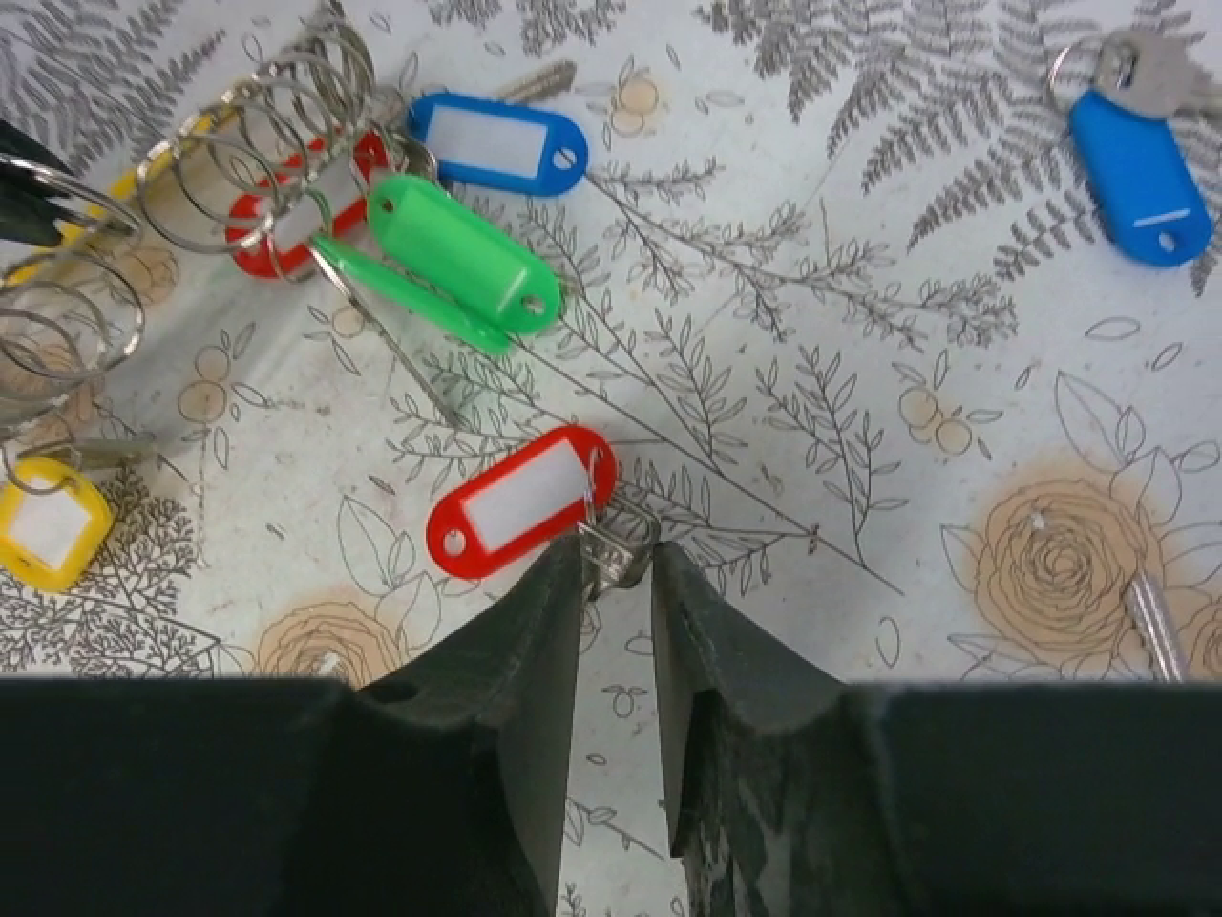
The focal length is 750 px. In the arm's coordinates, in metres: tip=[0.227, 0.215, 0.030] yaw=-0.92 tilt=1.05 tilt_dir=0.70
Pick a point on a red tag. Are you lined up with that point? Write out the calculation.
Red tag: at (371, 163)
Spot straight below the gripper: (622, 565)
Error right in the image ≈ -0.061 m
Error up in the image ≈ 0.098 m
Image right, in the arm's axes = (cos(yaw), sin(yaw)) = (cos(-0.92), sin(-0.92)) = (0.606, -0.796)
Image up, in the arm's axes = (-sin(yaw), cos(yaw)) = (0.796, 0.606)
Move = error right · image right + error up · image up = -0.061 · (0.606, -0.796) + 0.098 · (0.796, 0.606) = (0.041, 0.108) m
Target = tip + move = (0.227, 0.215) + (0.041, 0.108) = (0.268, 0.323) m
Distance to move = √(0.041² + 0.108²) = 0.116 m
Lined up (within 0.02 m)? 0.116 ≥ 0.02, so no
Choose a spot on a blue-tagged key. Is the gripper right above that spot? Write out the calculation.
Blue-tagged key: at (1156, 218)
Spot straight below the gripper: (622, 565)
Error right in the image ≈ 0.124 m
Error up in the image ≈ 0.079 m
Image right, in the arm's axes = (cos(yaw), sin(yaw)) = (cos(-0.92), sin(-0.92)) = (0.606, -0.796)
Image up, in the arm's axes = (-sin(yaw), cos(yaw)) = (0.796, 0.606)
Move = error right · image right + error up · image up = 0.124 · (0.606, -0.796) + 0.079 · (0.796, 0.606) = (0.138, -0.051) m
Target = tip + move = (0.227, 0.215) + (0.138, -0.051) = (0.365, 0.164) m
Distance to move = √(0.138² + (-0.051)²) = 0.147 m
Lined up (within 0.02 m)? 0.147 ≥ 0.02, so no
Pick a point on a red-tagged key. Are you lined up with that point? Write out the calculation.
Red-tagged key: at (527, 497)
Spot straight below the gripper: (622, 565)
Error right in the image ≈ -0.022 m
Error up in the image ≈ 0.016 m
Image right, in the arm's axes = (cos(yaw), sin(yaw)) = (cos(-0.92), sin(-0.92)) = (0.606, -0.796)
Image up, in the arm's axes = (-sin(yaw), cos(yaw)) = (0.796, 0.606)
Move = error right · image right + error up · image up = -0.022 · (0.606, -0.796) + 0.016 · (0.796, 0.606) = (-0.001, 0.027) m
Target = tip + move = (0.227, 0.215) + (-0.001, 0.027) = (0.226, 0.242) m
Distance to move = √((-0.001)² + 0.027²) = 0.027 m
Lined up (within 0.02 m)? 0.027 ≥ 0.02, so no
